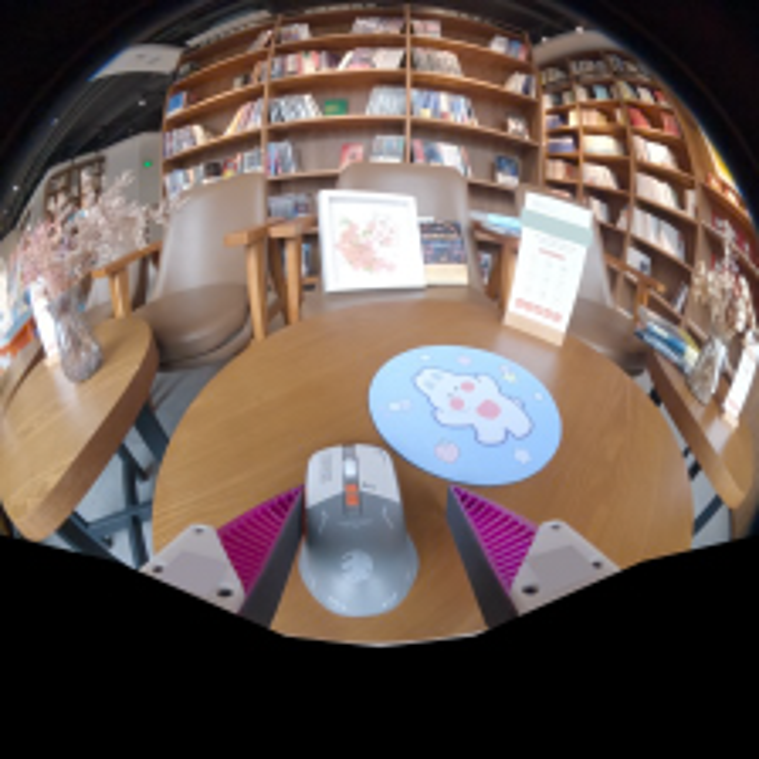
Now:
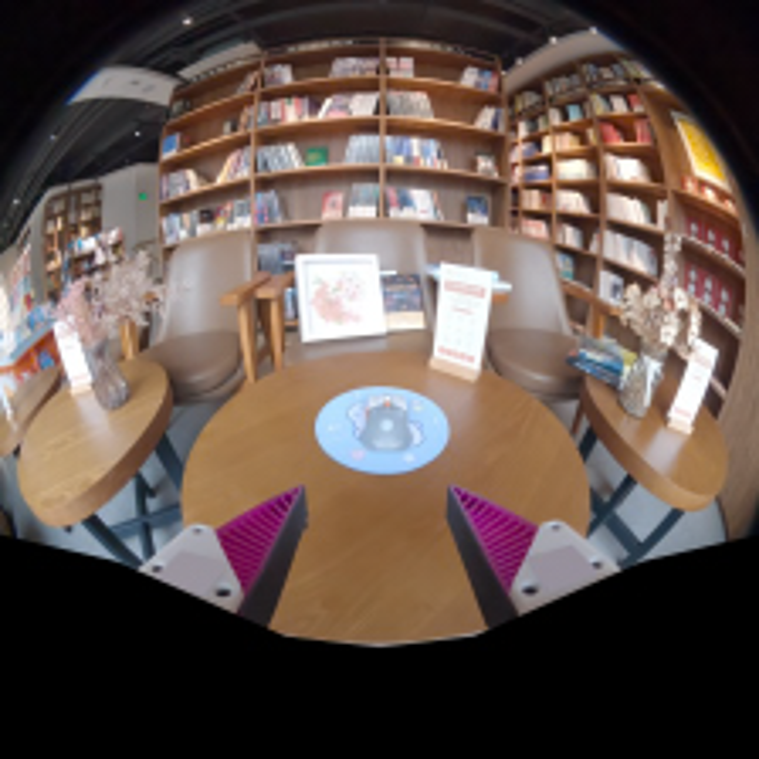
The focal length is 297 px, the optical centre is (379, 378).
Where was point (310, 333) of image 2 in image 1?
[334, 282]
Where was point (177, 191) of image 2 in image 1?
[182, 147]
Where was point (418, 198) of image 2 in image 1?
[445, 152]
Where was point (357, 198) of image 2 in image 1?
[380, 149]
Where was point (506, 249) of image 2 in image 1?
hidden
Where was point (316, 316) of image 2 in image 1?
[343, 262]
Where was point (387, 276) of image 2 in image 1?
[425, 222]
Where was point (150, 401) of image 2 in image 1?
[126, 367]
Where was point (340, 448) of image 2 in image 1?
[415, 441]
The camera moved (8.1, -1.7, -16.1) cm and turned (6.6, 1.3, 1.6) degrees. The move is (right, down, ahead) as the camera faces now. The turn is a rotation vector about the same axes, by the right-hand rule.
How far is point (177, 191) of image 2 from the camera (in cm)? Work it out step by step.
Match in image 1: (182, 147)
Lens distortion: too large to triangulate
Depth ~ 143.9 cm
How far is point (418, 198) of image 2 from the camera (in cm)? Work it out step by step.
Match in image 1: (445, 152)
Lens distortion: too large to triangulate
Depth ~ 168.7 cm
